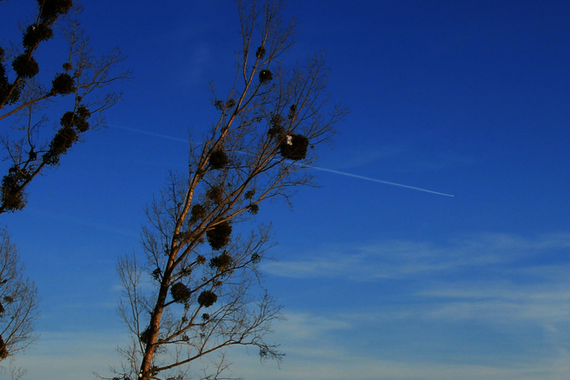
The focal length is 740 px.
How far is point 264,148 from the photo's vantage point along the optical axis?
63.6 feet

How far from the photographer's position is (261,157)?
63.4ft

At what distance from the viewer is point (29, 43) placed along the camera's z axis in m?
17.1

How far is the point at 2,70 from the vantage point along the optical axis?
16671 mm

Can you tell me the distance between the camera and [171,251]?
18.8m

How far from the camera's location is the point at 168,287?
18.5 metres

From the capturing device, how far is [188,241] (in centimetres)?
1886

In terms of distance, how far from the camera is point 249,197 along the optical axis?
63.3 feet
